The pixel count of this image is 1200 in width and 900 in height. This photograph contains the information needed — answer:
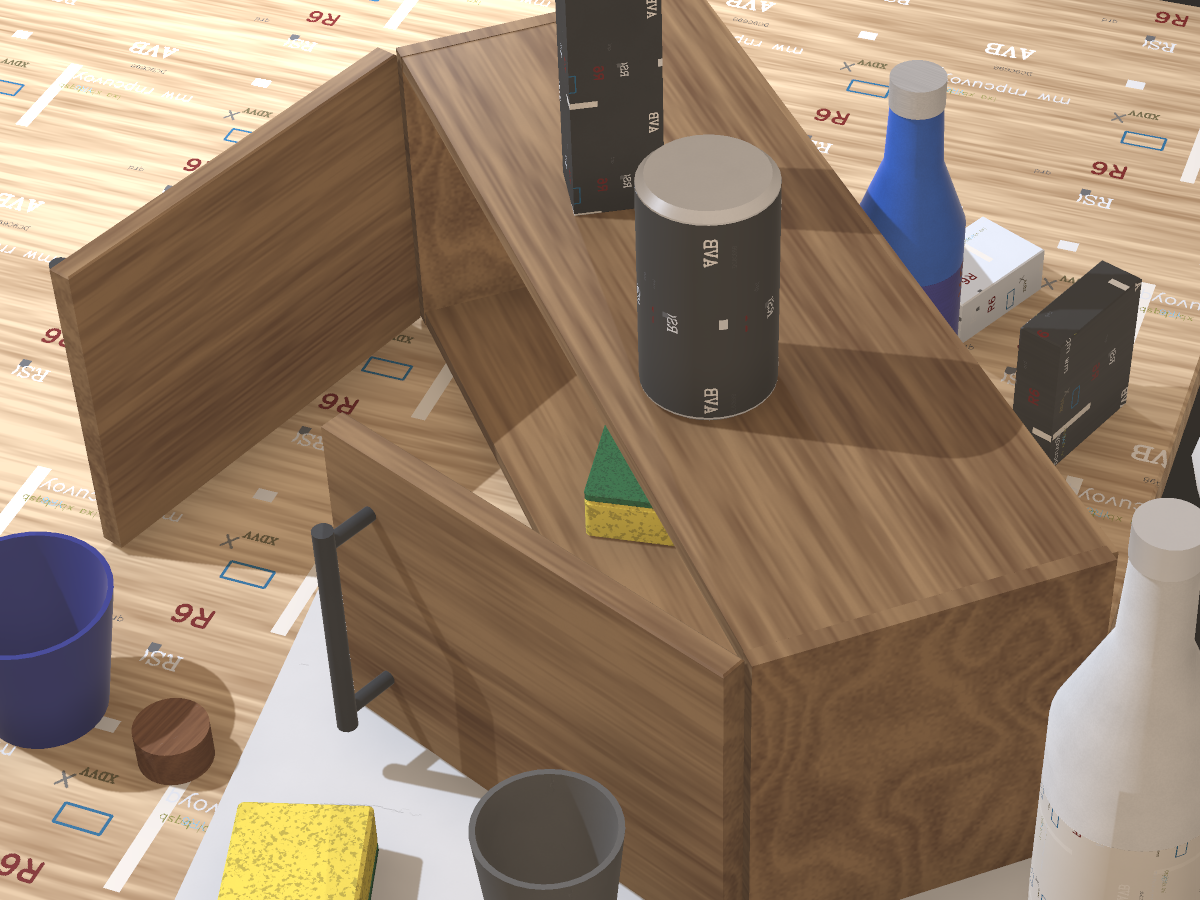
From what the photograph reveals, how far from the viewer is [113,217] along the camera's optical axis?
1.749 metres

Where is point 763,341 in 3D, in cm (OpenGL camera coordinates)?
(7.5, 5.0, -127.2)

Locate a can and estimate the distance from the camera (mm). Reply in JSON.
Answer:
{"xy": [708, 275], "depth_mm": 1232}

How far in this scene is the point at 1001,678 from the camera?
124.1 centimetres

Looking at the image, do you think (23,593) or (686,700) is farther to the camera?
(23,593)

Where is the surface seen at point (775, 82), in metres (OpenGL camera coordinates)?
(0.117, 0.245, -1.840)

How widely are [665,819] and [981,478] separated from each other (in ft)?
0.698

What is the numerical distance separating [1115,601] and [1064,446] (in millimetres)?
114

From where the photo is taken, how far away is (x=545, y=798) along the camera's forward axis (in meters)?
1.256

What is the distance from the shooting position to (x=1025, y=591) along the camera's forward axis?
1.208 metres

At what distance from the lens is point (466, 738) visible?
4.471 feet

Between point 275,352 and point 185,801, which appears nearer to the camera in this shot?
point 185,801

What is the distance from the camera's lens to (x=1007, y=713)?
49.57 inches

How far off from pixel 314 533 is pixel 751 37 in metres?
0.715

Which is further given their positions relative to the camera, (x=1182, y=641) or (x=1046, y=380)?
(x=1046, y=380)

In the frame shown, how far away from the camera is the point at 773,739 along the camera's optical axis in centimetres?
121.1

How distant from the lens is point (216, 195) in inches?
57.35

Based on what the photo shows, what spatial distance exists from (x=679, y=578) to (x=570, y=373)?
182 millimetres
